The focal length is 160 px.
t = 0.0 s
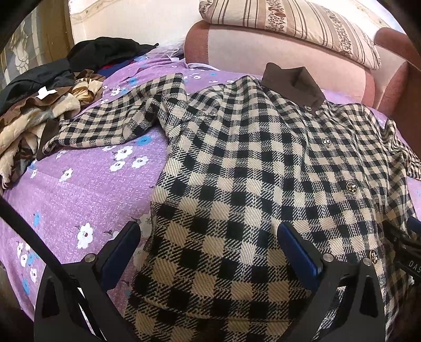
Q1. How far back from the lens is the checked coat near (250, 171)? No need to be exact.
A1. Roughly 14 cm from the viewpoint.

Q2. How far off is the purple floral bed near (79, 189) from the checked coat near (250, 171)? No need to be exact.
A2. Around 21 cm.

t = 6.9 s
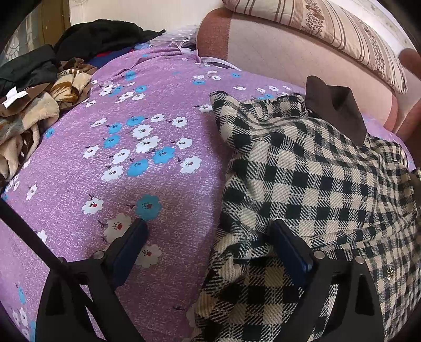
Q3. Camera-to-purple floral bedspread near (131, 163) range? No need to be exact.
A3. Looks like 14 cm.

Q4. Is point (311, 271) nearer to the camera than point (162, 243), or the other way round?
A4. It looks like point (311, 271) is nearer.

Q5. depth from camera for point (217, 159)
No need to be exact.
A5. Roughly 15 cm from the viewpoint.

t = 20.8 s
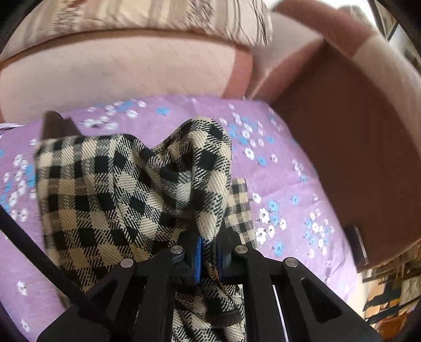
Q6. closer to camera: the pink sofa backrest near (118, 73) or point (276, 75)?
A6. The nearer one is the pink sofa backrest near (118, 73).

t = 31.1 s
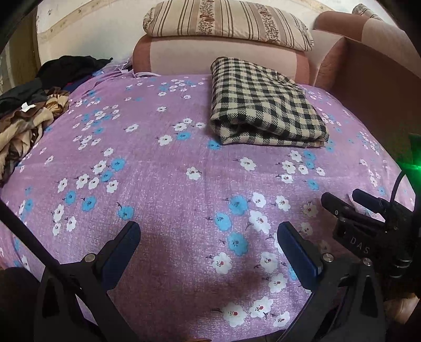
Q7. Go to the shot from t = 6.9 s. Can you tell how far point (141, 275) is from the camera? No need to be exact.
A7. I'd say 9 cm.

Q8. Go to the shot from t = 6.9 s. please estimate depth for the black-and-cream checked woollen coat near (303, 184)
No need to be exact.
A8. Close to 11 cm.

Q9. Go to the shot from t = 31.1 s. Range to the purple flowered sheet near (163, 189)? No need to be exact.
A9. 19 cm, roughly.

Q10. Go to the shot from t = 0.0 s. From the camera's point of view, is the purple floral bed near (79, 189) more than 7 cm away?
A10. yes

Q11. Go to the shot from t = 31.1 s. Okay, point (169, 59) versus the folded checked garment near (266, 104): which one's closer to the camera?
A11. the folded checked garment near (266, 104)

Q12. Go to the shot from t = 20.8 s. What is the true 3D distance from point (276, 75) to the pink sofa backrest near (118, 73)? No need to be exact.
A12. Just about 48 cm.

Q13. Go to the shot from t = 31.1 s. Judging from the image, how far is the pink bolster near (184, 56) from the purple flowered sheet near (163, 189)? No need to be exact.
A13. Approximately 59 cm.

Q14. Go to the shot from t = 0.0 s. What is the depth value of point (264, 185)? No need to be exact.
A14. 13 cm or so.

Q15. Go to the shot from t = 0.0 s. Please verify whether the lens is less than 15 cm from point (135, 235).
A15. yes

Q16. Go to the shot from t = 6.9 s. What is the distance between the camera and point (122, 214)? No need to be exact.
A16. Approximately 11 cm.

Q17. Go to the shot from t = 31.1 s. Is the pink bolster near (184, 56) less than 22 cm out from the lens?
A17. no

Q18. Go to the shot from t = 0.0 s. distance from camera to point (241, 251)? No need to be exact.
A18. I'd estimate 11 cm.

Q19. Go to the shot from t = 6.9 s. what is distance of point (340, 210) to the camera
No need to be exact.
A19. It's roughly 10 cm from the lens.

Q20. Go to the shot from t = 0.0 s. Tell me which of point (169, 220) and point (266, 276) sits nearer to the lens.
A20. That would be point (266, 276).

